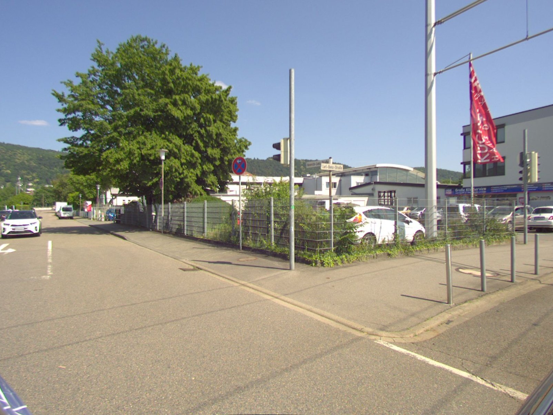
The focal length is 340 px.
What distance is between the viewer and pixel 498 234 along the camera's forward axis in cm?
1311

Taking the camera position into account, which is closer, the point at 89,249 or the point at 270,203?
the point at 270,203

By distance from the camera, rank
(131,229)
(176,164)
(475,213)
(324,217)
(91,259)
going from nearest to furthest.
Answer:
(324,217) → (91,259) → (475,213) → (176,164) → (131,229)

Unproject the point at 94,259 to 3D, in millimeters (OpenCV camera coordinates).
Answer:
(-5540, 1540, 10296)

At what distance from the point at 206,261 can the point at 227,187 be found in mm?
16275

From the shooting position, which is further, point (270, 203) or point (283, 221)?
point (283, 221)

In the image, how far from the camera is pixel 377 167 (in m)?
75.2

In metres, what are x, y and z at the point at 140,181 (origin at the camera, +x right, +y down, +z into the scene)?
(-8.24, -1.54, 20.55)

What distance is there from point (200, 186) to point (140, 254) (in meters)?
11.6

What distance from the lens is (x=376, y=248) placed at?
970 cm

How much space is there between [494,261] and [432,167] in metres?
3.27

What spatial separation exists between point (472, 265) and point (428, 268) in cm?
151

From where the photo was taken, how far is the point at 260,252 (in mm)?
10204

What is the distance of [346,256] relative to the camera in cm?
852

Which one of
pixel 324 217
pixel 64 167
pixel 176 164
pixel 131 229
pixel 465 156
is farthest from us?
pixel 465 156

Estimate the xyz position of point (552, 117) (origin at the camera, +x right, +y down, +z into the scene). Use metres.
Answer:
(26.37, -8.42, 33.85)

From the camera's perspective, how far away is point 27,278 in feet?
25.0

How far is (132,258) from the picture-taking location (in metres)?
10.8

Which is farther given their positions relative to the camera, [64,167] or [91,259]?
[64,167]

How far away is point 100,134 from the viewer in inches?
840

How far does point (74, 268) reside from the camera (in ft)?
29.4

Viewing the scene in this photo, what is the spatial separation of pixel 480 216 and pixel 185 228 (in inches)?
478

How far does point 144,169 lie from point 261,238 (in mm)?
12227
